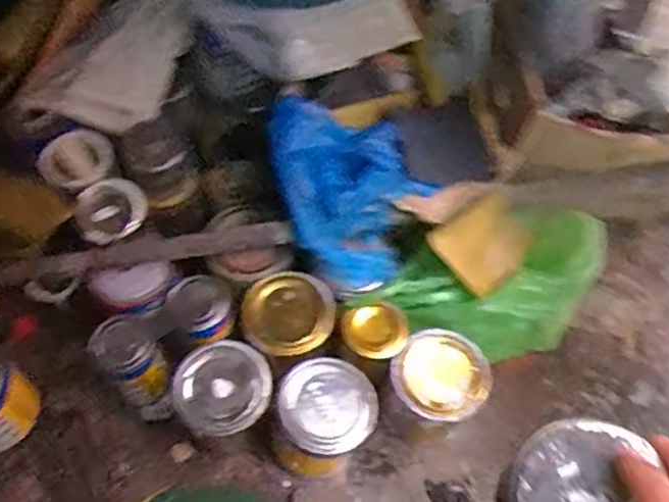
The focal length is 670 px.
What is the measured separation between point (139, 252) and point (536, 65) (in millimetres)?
505

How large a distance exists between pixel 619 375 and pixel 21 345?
0.769 metres

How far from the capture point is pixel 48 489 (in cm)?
81.1

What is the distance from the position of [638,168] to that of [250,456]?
59.5cm

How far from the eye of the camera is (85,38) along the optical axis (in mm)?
730

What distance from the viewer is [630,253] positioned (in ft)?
3.134

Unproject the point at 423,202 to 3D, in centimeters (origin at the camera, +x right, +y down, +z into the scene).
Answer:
(10.4, -5.6, 77.7)

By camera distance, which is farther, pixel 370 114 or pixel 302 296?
pixel 370 114

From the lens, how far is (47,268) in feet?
2.517

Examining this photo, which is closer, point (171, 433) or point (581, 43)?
point (581, 43)

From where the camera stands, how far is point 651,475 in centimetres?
30.8

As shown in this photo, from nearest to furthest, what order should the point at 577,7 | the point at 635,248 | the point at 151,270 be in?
the point at 577,7 < the point at 151,270 < the point at 635,248

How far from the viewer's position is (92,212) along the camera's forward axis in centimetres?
74.2

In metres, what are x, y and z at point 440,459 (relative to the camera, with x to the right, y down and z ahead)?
(0.127, 0.251, 0.804)

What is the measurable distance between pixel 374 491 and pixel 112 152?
1.663 feet

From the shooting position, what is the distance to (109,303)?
2.682 ft

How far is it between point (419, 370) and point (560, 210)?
9.64 inches

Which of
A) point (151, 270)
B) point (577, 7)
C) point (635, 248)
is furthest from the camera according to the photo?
point (635, 248)

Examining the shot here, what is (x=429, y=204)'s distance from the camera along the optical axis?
778 millimetres

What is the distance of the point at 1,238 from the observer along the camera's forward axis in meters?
0.728

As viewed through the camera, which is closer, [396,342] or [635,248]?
[396,342]

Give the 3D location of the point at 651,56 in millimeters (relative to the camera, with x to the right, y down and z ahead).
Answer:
(367, -225, 778)

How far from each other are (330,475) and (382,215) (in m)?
0.321
